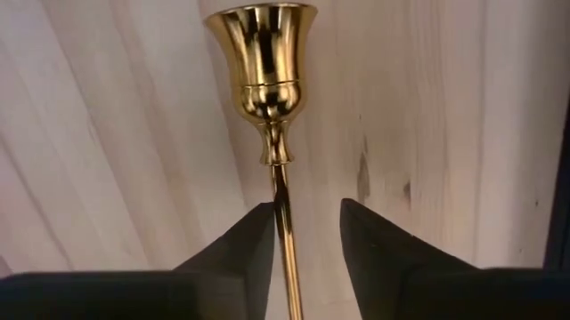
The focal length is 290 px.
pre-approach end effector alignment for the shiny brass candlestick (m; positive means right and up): -0.02, 0.06
